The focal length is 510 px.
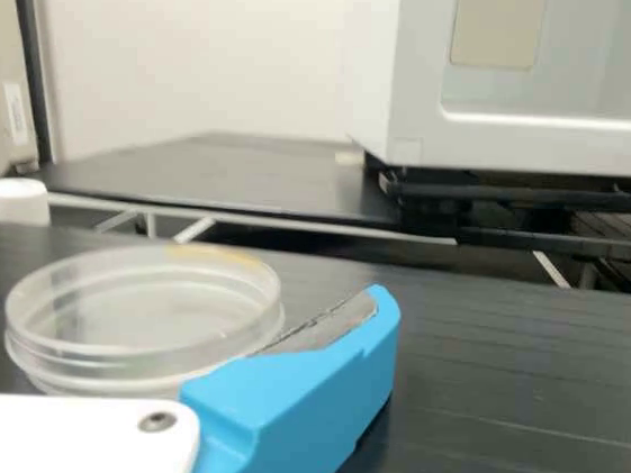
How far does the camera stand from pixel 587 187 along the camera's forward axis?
0.368 meters

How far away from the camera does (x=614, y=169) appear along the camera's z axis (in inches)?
14.24

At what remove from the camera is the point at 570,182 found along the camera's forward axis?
369mm

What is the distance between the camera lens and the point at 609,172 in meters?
0.363
